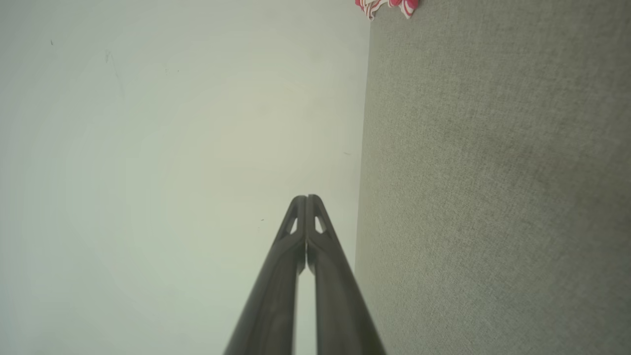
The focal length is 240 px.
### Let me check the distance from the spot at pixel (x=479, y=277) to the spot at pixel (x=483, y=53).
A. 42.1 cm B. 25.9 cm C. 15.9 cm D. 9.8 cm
C. 15.9 cm

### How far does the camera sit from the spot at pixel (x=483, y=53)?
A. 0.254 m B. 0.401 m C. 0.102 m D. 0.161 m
D. 0.161 m

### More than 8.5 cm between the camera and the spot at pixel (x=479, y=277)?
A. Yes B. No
A. Yes

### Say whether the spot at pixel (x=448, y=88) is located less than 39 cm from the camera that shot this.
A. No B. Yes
B. Yes

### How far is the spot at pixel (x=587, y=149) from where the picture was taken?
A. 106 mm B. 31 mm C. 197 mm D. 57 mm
A. 106 mm

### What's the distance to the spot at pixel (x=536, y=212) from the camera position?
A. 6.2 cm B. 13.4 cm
B. 13.4 cm

